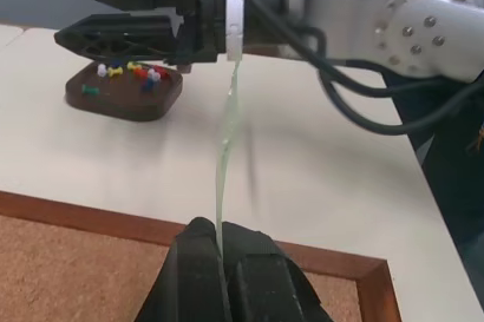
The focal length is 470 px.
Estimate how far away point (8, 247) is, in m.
0.238
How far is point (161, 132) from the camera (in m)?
0.364
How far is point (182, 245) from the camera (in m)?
0.078
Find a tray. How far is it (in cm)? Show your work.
Position in the image: (125, 89)
Edge pixels: (68, 80), (177, 98)
Apparent size = √((177 - 68)² + (98 - 80)²) = 110 px
Actual size ≈ 9.6 cm
Depth = focal length · actual size / apparent size = 470 · 9.6 / 110 = 41.0 cm
